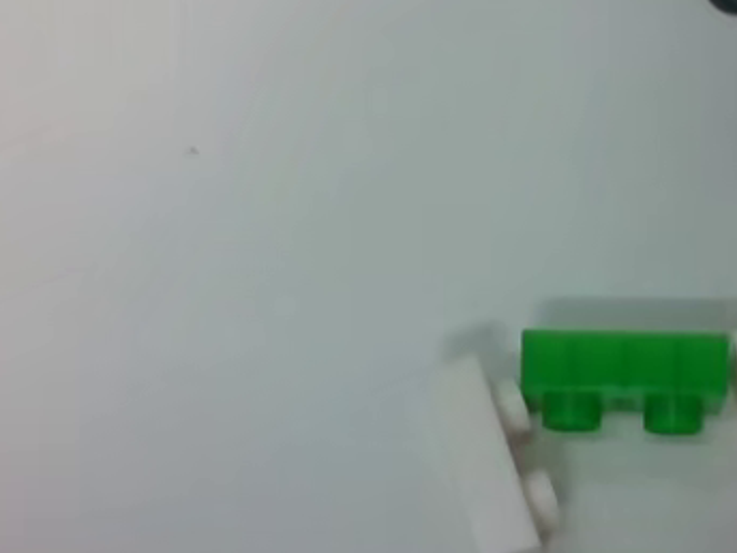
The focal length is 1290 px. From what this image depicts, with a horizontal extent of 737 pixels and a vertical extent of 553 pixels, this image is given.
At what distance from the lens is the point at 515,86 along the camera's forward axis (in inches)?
8.95

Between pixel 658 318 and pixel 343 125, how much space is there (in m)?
0.065

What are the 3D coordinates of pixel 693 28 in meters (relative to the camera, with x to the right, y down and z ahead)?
(0.057, -0.043, 0.224)

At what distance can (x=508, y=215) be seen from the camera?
0.220 metres

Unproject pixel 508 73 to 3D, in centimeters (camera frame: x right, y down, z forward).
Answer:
(2.5, -3.6, 22.8)

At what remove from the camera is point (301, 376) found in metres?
0.218

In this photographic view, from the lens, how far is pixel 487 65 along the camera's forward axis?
0.230 metres

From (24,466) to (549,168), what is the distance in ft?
0.330

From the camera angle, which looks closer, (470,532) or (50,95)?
(470,532)

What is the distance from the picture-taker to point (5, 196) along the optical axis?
23.9 cm

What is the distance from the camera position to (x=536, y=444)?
0.676 feet

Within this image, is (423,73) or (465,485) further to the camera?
(423,73)

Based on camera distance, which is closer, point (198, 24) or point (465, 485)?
point (465, 485)

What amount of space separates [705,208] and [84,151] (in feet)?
0.360

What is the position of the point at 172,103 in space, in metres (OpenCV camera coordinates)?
(-0.035, -0.031, 0.239)

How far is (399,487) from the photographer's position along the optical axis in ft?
0.686

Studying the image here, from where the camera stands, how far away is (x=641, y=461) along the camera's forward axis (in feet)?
0.666

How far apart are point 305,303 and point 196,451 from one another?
1.19 inches

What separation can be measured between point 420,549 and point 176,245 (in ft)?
0.224

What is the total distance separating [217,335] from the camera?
8.78 inches

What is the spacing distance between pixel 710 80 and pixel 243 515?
0.108 metres
